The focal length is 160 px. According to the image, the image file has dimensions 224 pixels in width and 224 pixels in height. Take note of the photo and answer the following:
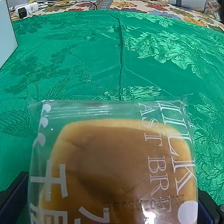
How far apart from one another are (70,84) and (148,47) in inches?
5.44

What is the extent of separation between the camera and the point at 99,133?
0.264 feet

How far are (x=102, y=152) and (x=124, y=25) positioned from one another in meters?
0.301

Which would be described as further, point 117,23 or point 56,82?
point 117,23

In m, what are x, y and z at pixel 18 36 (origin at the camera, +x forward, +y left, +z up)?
(0.273, 0.188, 0.161)

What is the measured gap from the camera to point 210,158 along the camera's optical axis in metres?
0.120

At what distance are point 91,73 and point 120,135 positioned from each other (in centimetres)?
12.0

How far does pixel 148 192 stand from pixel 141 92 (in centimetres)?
11.6

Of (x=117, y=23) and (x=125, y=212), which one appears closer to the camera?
(x=125, y=212)

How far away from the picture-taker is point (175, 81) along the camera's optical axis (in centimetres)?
18.3

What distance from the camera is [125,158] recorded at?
74mm

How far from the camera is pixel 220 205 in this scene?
0.065 metres

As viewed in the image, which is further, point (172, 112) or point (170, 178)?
point (172, 112)

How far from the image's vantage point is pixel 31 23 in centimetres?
32.8

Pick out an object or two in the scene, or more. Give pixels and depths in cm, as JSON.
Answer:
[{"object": "green cloth", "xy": [180, 71], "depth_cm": 20.0}, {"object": "bagged bread bun", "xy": [115, 187], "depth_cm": 6.6}]

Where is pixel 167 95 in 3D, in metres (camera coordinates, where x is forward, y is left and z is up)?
(0.166, -0.058, 0.018)

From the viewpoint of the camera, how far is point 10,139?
0.123 metres

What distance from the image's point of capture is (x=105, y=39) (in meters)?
0.246
